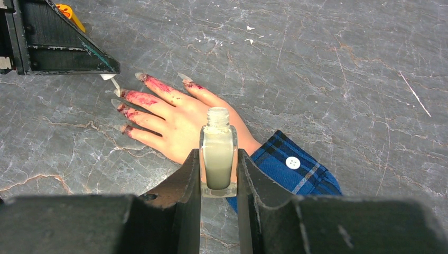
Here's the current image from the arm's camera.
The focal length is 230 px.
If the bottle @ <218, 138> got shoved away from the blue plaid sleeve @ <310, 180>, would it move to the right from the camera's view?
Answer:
No.
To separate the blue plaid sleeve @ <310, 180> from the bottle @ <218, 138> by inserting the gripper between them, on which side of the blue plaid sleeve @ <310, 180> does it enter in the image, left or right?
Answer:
Left.
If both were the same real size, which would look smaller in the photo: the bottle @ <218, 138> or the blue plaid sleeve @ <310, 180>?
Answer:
The blue plaid sleeve.
